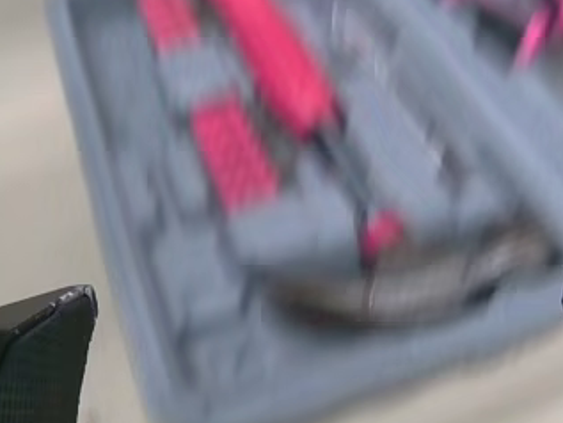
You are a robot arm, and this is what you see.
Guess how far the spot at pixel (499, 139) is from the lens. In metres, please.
Around 0.210 metres
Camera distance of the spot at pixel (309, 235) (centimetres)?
Around 19.3 centimetres
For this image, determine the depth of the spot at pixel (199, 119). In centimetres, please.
Around 22.4 centimetres
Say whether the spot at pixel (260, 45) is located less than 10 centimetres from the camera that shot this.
No
